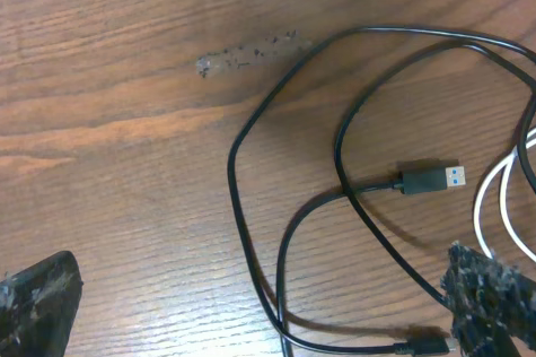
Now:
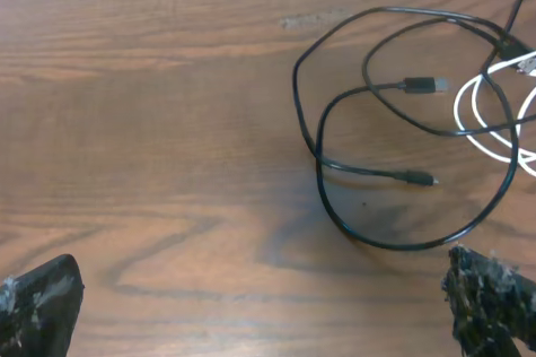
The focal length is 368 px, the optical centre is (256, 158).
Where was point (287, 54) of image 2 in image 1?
[216, 131]
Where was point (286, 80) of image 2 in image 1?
[219, 182]
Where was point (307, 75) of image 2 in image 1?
[251, 167]
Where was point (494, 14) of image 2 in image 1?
[533, 24]
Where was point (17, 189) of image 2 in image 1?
out of view
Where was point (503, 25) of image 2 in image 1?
out of view
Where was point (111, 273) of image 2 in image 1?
out of view
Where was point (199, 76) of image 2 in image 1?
[84, 184]
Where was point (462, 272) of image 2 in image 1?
on the gripper
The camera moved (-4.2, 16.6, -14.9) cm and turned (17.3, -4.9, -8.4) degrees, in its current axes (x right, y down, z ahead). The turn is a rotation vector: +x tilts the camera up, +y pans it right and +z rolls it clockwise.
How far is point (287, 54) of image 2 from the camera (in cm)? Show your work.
In image 1: (216, 131)
Lens distortion: small
With the camera's turn undone = (216, 131) rotated by (-17.3, 4.9, 8.4) degrees = (243, 240)
Parallax in y = 240 − 54 = 186 px
Pixels from centre = 240 − 158 = 82 px
Depth = (focal length × move down − pixels from centre × move ahead) / parallax = (368 × 16.6 − 82 × (-14.9)) / 186 = (6108.8 − (-1221.8)) / 186 = 7330.6 / 186 = 39.4 cm
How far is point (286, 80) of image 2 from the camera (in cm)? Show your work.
In image 1: (219, 182)
Lens distortion: small
With the camera's turn undone = (219, 182) rotated by (-17.3, 4.9, 8.4) degrees = (237, 295)
Parallax in y = 295 − 80 = 215 px
Pixels from centre = 295 − 158 = 137 px
Depth = (focal length × move down − pixels from centre × move ahead) / parallax = (368 × 16.6 − 137 × (-14.9)) / 215 = (6108.8 − (-2041.3)) / 215 = 8150.1 / 215 = 37.9 cm
